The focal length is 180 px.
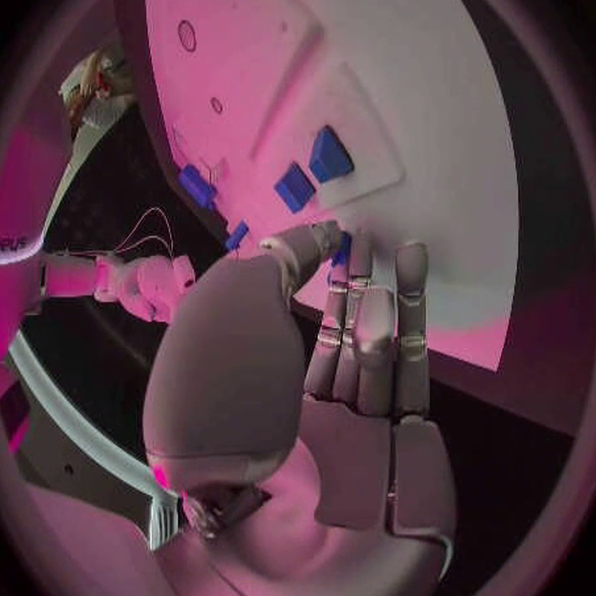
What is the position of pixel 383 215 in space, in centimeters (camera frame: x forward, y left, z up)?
(9.9, -5.2, 4.0)

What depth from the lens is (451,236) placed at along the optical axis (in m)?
0.074

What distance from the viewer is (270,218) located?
0.193m

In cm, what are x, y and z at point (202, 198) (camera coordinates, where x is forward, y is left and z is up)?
(23.4, 14.5, 12.1)

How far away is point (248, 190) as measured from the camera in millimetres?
182

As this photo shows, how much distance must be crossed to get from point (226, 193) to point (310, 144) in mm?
190

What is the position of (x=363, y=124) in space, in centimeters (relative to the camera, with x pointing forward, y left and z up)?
(6.1, -2.9, 6.0)

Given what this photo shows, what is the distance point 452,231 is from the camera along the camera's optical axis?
7.1 centimetres

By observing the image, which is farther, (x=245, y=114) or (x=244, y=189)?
(x=244, y=189)

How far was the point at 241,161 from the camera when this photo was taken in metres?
0.149

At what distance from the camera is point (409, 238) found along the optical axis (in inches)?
3.79

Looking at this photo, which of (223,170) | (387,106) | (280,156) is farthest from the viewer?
(223,170)

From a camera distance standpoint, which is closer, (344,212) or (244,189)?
(344,212)

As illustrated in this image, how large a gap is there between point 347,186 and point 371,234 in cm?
3.7

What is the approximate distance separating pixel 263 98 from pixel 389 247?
4.33 inches

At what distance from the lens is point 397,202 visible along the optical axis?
86 mm

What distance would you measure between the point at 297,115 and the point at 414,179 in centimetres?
6.6

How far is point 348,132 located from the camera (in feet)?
0.223

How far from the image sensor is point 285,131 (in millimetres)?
91

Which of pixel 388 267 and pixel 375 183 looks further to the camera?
pixel 388 267

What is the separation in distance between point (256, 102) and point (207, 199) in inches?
7.75

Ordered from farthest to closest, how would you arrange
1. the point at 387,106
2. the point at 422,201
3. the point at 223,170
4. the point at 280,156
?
the point at 223,170 > the point at 280,156 > the point at 422,201 > the point at 387,106

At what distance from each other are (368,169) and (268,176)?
92 mm
